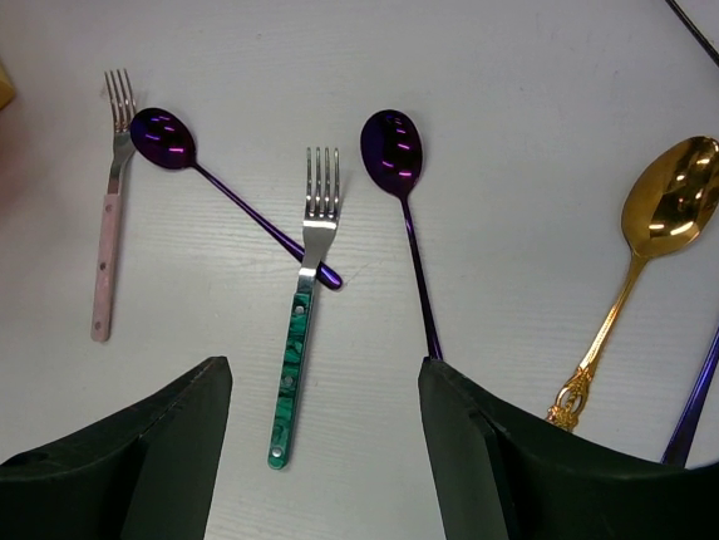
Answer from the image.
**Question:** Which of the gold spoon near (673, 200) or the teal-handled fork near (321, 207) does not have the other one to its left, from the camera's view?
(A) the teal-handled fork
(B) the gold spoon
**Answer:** A

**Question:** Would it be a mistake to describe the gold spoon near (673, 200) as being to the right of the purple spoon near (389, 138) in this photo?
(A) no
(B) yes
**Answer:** A

